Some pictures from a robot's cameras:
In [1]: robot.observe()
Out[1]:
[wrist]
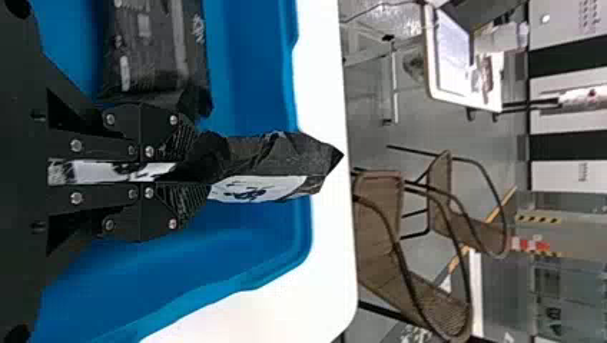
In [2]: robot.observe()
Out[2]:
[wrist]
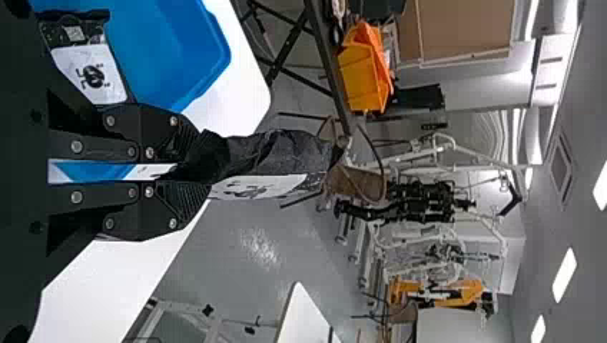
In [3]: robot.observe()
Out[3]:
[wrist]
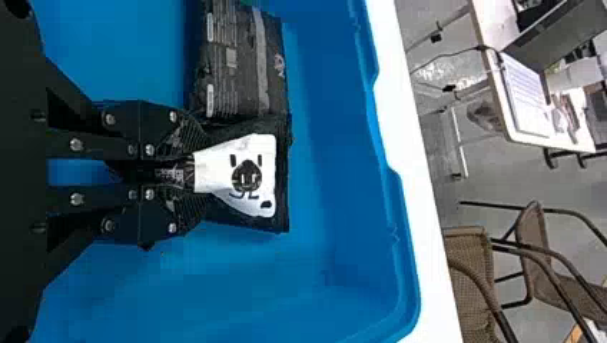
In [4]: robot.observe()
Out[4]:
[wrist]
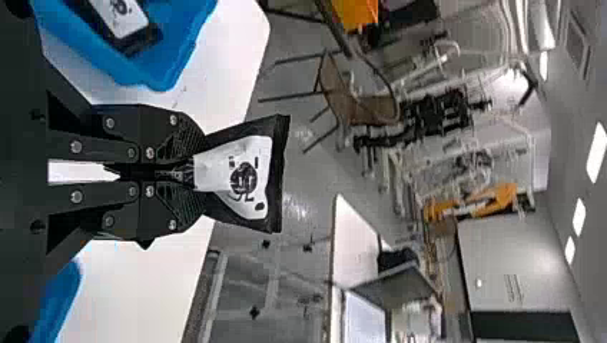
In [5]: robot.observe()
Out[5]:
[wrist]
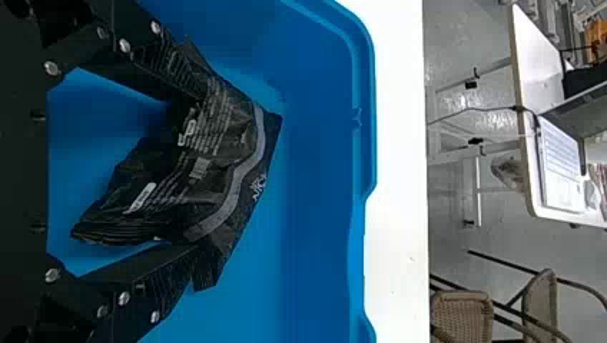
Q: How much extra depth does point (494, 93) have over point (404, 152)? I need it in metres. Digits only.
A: 2.14
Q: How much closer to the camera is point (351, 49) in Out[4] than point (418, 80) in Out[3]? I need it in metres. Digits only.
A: 0.56
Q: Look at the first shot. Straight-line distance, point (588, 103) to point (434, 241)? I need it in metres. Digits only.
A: 7.27
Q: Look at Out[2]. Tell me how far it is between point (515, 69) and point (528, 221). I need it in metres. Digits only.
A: 3.07
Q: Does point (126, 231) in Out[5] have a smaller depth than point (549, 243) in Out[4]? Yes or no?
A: yes
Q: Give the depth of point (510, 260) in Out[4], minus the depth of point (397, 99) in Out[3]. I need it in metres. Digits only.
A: 7.84
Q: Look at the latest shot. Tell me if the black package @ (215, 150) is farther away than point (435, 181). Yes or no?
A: no
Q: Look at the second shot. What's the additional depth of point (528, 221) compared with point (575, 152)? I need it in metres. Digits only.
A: 1.91
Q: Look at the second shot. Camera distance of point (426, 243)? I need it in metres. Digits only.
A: 4.81
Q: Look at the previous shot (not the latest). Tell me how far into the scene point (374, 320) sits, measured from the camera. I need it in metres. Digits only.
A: 1.12
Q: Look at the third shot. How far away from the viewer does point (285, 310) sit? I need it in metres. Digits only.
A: 0.23
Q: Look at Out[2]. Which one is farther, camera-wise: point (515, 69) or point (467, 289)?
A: point (467, 289)
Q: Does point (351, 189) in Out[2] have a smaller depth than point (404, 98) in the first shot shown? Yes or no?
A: yes
